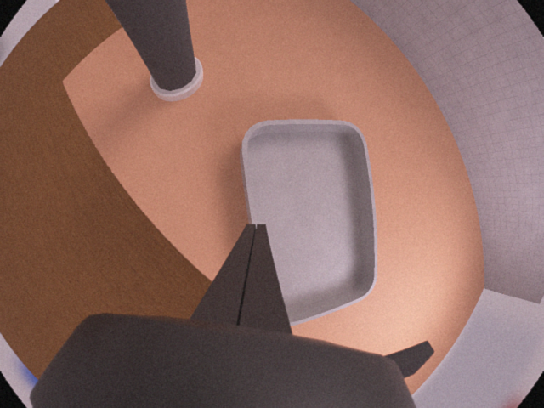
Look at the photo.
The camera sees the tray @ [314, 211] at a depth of 32 centimetres.
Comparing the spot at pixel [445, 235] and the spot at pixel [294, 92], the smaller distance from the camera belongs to the spot at pixel [294, 92].
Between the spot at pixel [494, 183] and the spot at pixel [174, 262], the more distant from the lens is the spot at pixel [174, 262].
